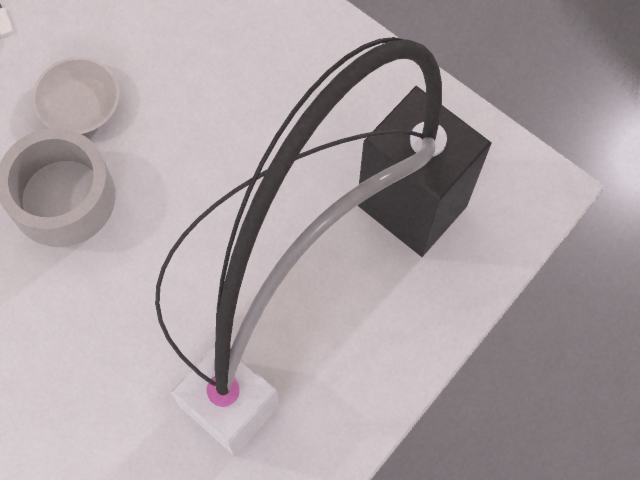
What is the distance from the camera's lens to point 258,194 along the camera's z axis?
60.7 centimetres

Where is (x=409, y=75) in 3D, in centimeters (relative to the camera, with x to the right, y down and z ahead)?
(8.8, -16.1, 99.7)

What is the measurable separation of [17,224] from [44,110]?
0.126m

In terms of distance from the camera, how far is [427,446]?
167.0 cm

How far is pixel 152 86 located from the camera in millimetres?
991

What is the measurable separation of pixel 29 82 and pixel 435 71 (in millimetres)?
487

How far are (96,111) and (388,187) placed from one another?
308mm

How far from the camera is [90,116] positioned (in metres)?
0.975

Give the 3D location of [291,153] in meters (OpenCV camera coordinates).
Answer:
(-0.016, -0.050, 0.585)

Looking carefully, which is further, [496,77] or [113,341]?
[496,77]

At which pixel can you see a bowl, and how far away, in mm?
[75, 95], 983 mm

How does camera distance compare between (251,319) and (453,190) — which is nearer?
(251,319)

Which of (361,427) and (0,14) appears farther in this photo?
(0,14)

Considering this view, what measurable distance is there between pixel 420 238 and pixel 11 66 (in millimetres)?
438

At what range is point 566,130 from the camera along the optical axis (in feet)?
6.125

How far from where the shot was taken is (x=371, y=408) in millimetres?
886

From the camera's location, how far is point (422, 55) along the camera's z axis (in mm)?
624

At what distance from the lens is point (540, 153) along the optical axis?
0.970 metres
